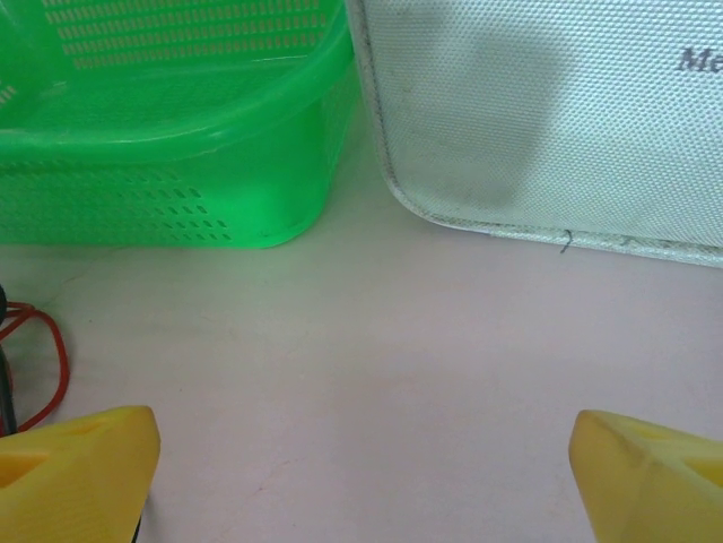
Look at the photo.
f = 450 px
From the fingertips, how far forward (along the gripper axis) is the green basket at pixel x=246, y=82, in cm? 30.5 centimetres
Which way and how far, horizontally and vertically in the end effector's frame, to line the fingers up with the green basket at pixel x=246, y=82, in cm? Left: 9.2 centimetres, up: 4.9 centimetres
